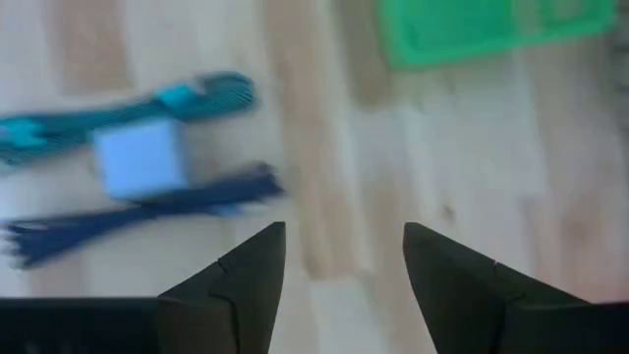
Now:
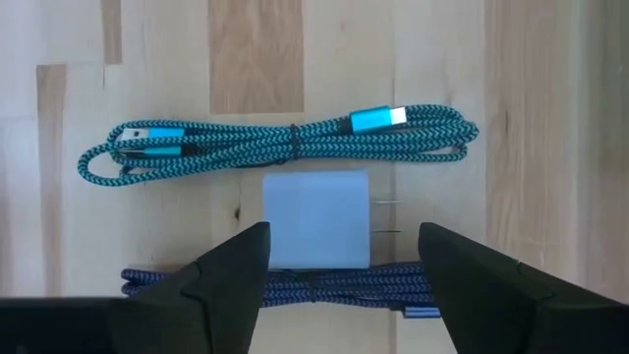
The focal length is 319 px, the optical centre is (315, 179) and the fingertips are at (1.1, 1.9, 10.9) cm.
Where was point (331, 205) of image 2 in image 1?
[151, 146]
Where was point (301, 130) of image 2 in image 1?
[132, 108]
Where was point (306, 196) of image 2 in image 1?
[132, 143]
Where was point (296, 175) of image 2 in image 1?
[124, 131]
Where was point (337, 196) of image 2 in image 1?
[154, 140]
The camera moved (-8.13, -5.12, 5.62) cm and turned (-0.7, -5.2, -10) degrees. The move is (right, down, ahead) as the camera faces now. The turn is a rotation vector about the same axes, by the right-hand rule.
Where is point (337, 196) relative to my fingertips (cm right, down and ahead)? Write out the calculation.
Same point in image 1: (154, 140)
Lens distortion: small
Corrected for the turn = (154, 140) rotated by (0.7, 5.2, 10) degrees = (197, 114)
Parallax in x = 197 - 337 = -140 px
Pixels from centre = 197 - 315 = -118 px
Depth = (focal length · move right - pixels from centre · move ahead) / parallax = (319 · (-8.13) - (-118) · 5.62) / (-140) = (-2593.47 - (-663.16)) / (-140) = -1930.31 / (-140) = 13.8 cm
Right of the camera = (x - centre x) · depth / focal length = (337 - 315) · 13.8 / 319 = 1.0 cm
Down from the camera = (y - centre y) · depth / focal length = (196 - 179) · 13.8 / 319 = 0.7 cm
Offset = (right, down, depth) - fingertips = (1.0, 0.7, 13.8) - (1.1, 1.9, 10.9) = (-0.1, -1.2, 2.9) cm
Between the fingers? no
